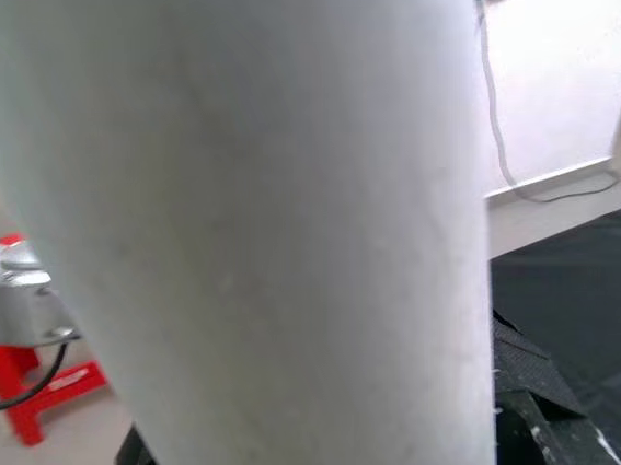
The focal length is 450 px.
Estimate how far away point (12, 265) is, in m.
0.279
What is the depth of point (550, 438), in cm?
6.4
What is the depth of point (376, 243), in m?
0.048
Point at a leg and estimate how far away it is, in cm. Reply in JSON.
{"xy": [275, 243], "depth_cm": 4.6}
